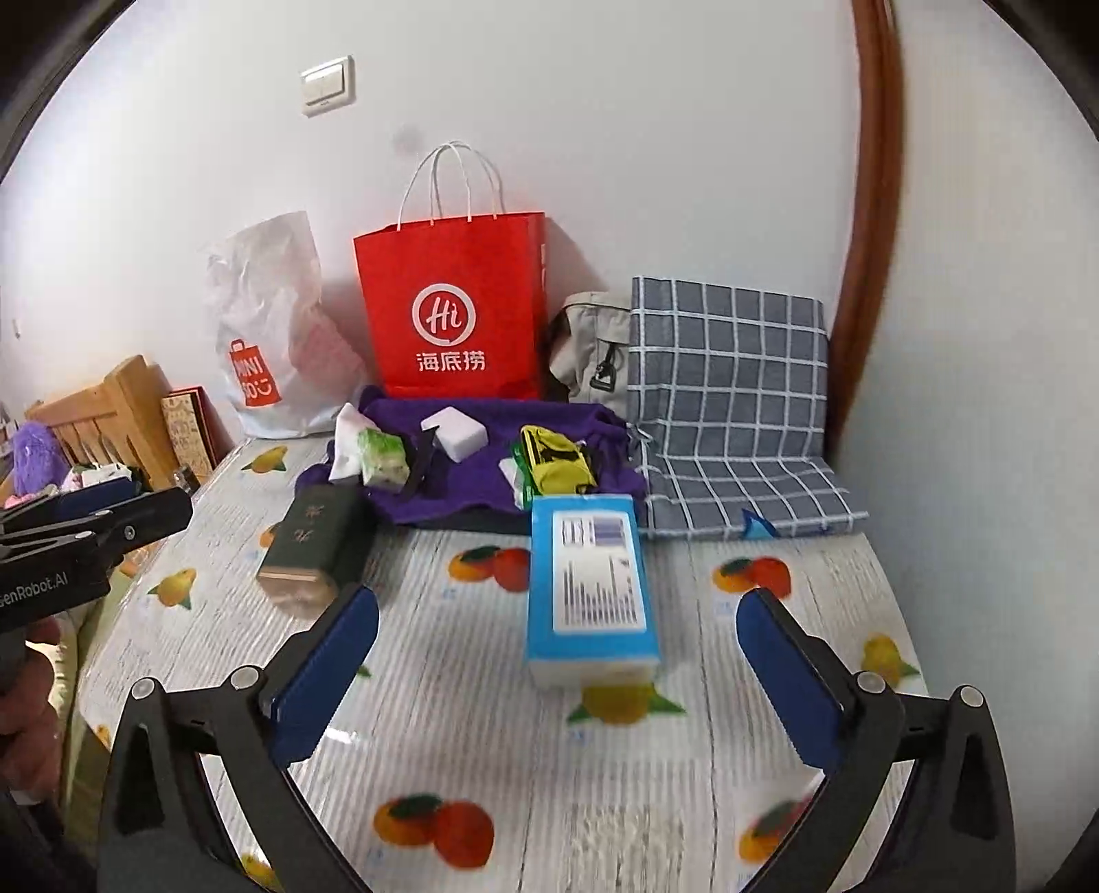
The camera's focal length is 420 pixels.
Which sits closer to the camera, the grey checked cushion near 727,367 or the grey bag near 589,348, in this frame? It looks like the grey checked cushion is nearer.
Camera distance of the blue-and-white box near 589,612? It's roughly 28.0 centimetres from the lens.
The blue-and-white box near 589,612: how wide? Looks like 8.6 centimetres.
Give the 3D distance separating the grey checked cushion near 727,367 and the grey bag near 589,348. About 17.7 centimetres apart.
